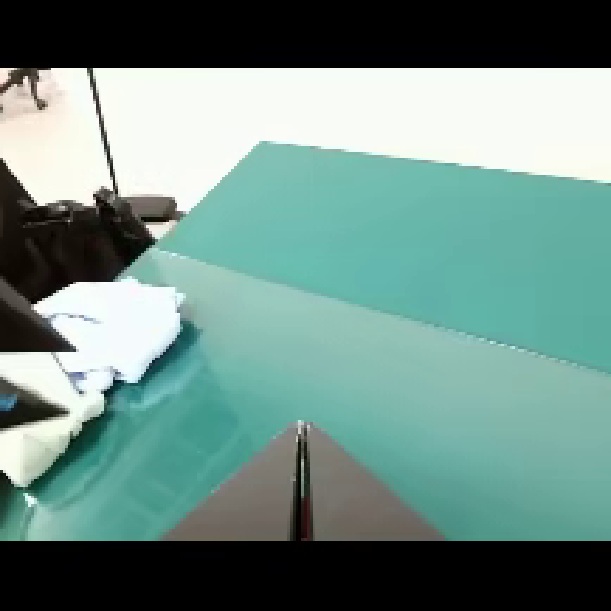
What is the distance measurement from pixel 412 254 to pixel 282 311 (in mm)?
201

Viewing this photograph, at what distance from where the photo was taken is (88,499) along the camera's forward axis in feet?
2.437

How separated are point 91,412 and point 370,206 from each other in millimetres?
533

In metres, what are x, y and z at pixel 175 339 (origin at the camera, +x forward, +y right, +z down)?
(0.924, -0.187, 0.049)

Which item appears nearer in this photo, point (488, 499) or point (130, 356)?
point (488, 499)

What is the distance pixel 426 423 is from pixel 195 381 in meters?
0.313

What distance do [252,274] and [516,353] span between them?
0.416 meters

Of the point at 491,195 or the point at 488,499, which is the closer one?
the point at 488,499

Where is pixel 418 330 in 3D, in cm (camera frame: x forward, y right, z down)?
(81.9, 14.1, 3.2)

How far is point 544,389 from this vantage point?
2.319 feet

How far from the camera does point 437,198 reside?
101.8 cm

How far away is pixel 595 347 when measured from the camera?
2.408 ft

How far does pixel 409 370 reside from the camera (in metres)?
0.772

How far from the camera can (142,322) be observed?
0.925 m

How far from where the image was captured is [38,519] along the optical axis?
738 mm

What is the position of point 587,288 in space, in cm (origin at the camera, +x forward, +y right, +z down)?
(80.5, 33.9, -2.0)

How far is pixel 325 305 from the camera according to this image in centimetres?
89.9

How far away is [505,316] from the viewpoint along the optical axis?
801 millimetres

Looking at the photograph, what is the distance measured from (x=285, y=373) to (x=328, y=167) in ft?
1.608

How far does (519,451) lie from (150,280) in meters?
0.642
